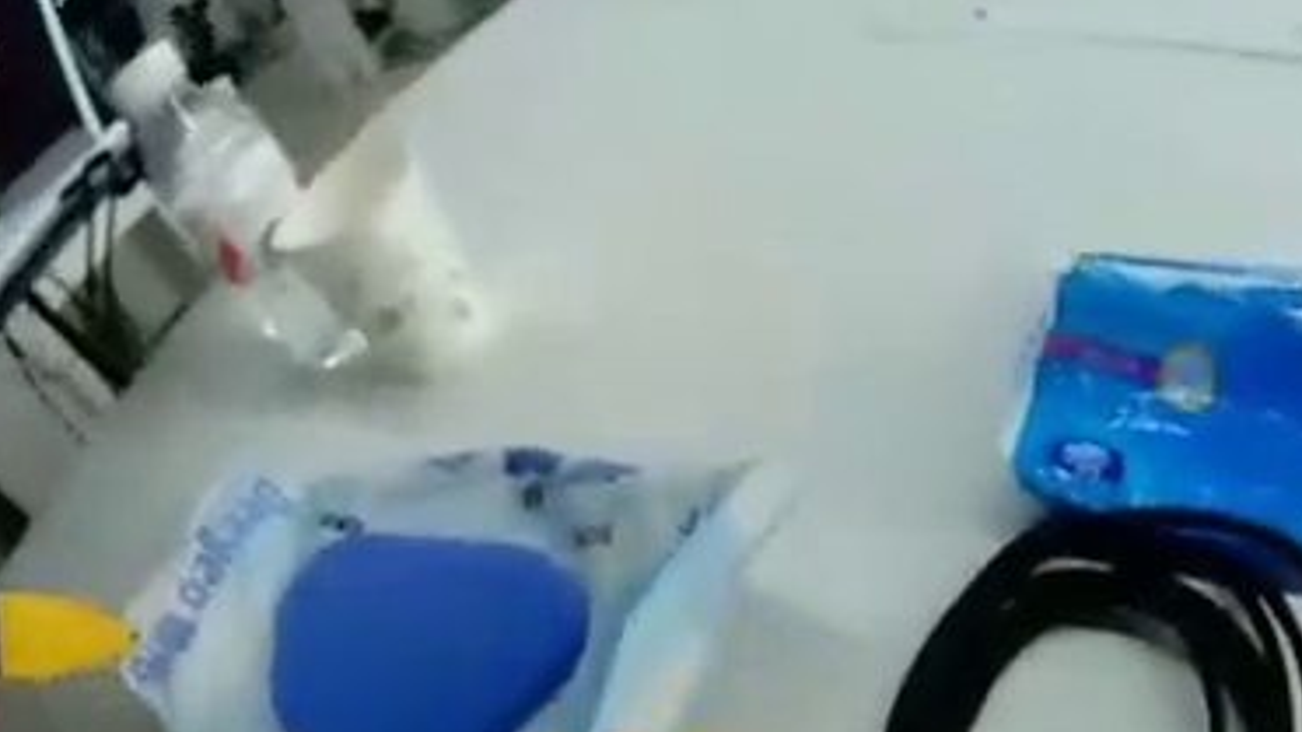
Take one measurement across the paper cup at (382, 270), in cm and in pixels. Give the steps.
Actual size ≈ 5.6 cm
Edge pixels: (336, 314), (438, 219)
Size in pixels = √((438 − 336)² + (314 − 219)²) = 139 px
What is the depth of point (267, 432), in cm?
34.4
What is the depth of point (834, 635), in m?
0.17
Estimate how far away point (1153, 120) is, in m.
0.22
